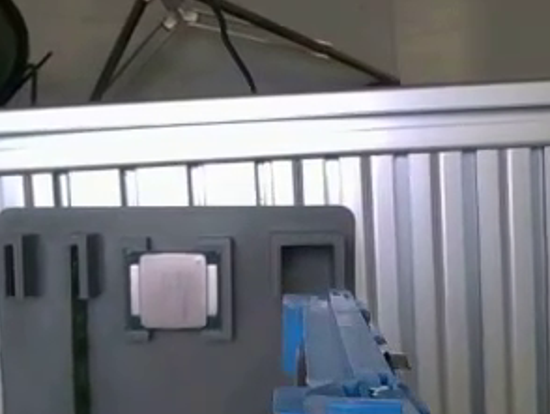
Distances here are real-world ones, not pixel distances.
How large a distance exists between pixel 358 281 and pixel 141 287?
12.6 cm

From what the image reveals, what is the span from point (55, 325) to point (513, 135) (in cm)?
28.6

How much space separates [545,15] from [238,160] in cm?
101.1

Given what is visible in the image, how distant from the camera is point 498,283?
43.8 cm

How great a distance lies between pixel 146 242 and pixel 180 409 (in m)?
0.098

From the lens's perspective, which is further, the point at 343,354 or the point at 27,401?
the point at 27,401

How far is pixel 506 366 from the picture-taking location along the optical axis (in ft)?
1.433

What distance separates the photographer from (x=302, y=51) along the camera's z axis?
4.134 ft

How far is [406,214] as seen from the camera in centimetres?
43.8

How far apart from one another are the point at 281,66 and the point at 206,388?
2.959 ft

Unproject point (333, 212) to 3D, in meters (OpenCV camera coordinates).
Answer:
(0.033, 0.004, 0.416)

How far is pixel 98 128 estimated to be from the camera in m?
0.429

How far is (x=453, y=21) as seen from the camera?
1.270 metres

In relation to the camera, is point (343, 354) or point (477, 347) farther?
point (477, 347)

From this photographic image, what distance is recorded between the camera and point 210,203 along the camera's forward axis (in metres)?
0.432

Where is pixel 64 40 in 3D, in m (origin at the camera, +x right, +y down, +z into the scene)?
(-0.350, -0.276, 1.250)

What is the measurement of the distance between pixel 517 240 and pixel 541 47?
3.052ft

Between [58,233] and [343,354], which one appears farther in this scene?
[58,233]

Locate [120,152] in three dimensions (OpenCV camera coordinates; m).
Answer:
(-0.089, -0.031, 0.429)

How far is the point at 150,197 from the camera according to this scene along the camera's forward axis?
43.2 centimetres

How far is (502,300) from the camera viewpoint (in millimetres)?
437
